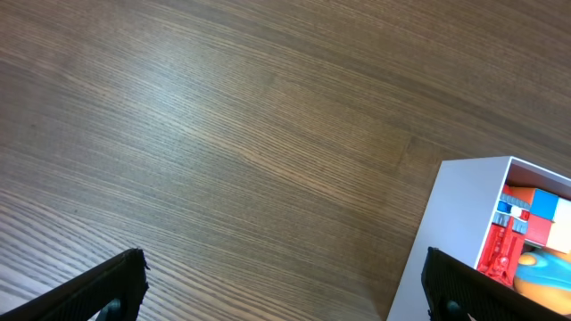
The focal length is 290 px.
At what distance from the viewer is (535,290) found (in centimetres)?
27.1

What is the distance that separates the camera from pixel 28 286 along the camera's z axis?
284mm

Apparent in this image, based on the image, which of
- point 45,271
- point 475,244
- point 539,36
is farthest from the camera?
point 539,36

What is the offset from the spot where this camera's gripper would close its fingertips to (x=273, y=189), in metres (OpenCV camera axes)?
(-0.012, -0.004, 0.210)

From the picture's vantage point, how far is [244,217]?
0.990 feet

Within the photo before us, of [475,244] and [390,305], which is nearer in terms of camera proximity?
[475,244]

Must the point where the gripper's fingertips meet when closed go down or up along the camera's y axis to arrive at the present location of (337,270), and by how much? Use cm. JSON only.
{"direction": "down", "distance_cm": 8.2}

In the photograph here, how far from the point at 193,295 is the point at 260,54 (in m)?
0.262

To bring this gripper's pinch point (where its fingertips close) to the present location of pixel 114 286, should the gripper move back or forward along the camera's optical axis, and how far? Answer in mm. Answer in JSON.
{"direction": "back", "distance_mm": 17}

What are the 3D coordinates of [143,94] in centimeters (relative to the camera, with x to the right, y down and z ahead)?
(-15.0, -7.1, 30.2)

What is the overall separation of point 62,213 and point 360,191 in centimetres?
30.7

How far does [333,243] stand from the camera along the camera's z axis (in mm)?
306

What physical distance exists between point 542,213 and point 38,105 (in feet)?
1.652

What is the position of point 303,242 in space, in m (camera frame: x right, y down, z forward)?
(0.019, 0.086, 0.304)

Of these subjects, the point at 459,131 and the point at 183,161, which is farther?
the point at 459,131

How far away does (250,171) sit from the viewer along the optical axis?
1.000 ft

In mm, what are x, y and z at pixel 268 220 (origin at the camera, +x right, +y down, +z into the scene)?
(-19, 62, 303)

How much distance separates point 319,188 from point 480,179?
0.146 meters

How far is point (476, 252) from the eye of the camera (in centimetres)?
21.9

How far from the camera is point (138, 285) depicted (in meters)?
0.091

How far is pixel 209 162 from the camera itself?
0.302 metres

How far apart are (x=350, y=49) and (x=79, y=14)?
290 mm

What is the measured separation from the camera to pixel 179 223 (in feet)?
0.974

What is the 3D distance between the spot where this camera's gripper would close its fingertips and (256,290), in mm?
228

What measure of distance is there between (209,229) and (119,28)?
232 mm

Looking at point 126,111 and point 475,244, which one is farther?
point 126,111

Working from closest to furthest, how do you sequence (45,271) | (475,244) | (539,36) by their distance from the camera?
(475,244) < (45,271) < (539,36)
